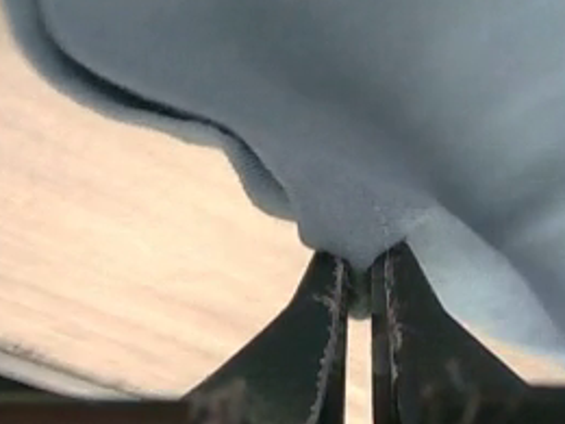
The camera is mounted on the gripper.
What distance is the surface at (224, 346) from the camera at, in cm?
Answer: 24.7 cm.
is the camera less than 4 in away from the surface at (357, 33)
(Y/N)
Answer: N.
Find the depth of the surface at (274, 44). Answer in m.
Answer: 0.193 m.
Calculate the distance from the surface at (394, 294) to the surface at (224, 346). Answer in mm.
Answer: 140 mm.
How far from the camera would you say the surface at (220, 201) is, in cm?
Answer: 21.7 cm.
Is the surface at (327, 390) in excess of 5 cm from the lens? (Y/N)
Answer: Y.
